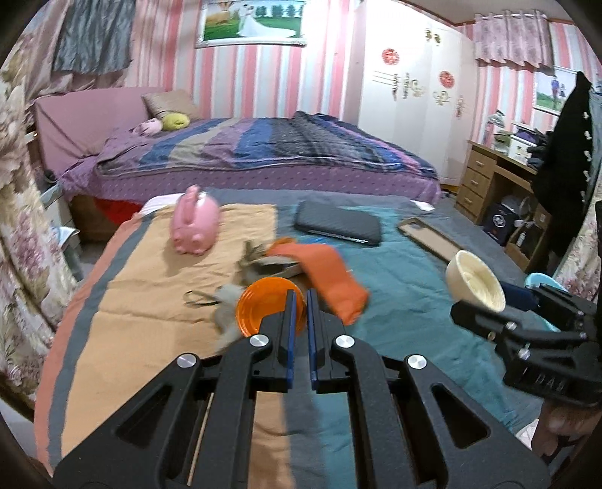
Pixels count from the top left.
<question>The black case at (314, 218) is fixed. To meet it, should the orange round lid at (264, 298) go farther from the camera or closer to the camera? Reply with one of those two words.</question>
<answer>farther</answer>
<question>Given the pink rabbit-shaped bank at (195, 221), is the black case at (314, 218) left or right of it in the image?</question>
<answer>right</answer>
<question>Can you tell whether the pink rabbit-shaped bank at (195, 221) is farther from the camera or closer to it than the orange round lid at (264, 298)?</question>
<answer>farther</answer>
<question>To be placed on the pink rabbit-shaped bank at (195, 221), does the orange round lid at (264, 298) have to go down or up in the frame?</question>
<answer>up</answer>
